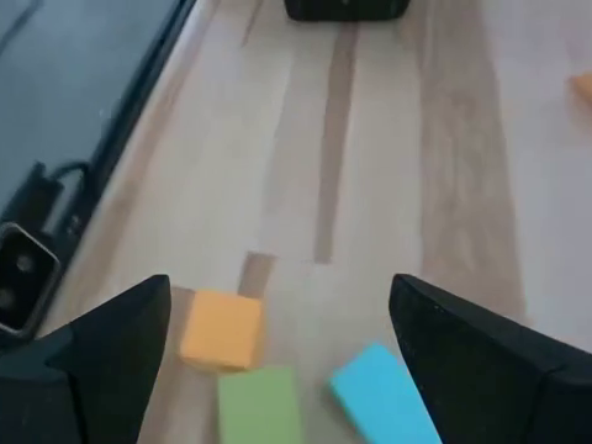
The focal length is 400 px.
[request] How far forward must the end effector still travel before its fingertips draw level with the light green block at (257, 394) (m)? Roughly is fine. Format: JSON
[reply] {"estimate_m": 0.02}
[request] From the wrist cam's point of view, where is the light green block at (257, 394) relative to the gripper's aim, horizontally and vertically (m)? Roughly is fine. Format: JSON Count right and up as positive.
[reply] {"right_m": -0.01, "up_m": -0.06}
